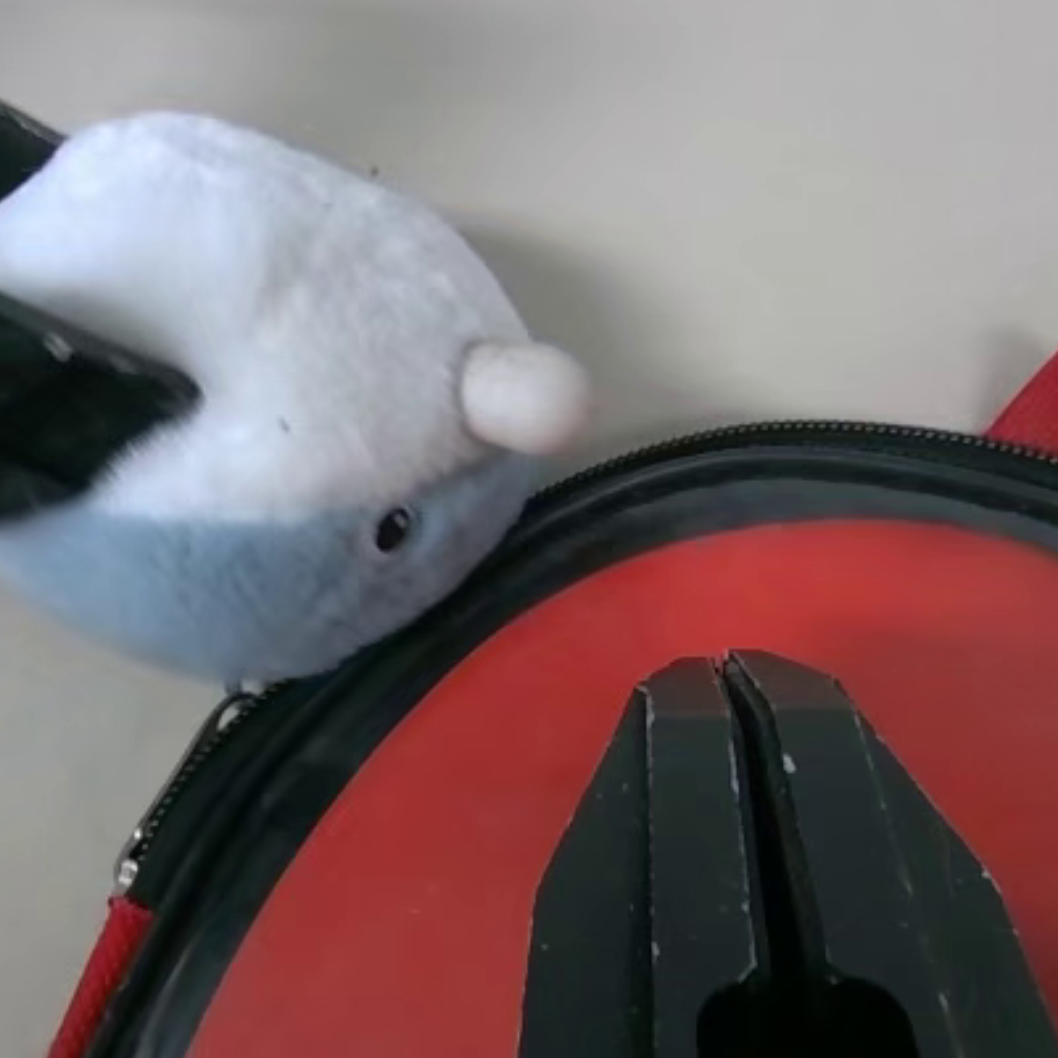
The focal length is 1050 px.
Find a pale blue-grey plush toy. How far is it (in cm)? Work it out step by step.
Position in the image: (352, 463)
Endpoints: (16, 192), (430, 606)
Span in the image = sqrt((430 - 16)**2 + (606 - 192)**2) = 585 px
Real span ~ 7.4 cm
Distance = focal length * real span / span in the image = 1050 * 7.4 / 585 = 13.3 cm
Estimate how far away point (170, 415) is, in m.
0.124
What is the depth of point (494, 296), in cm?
13.5
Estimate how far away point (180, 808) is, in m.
0.137
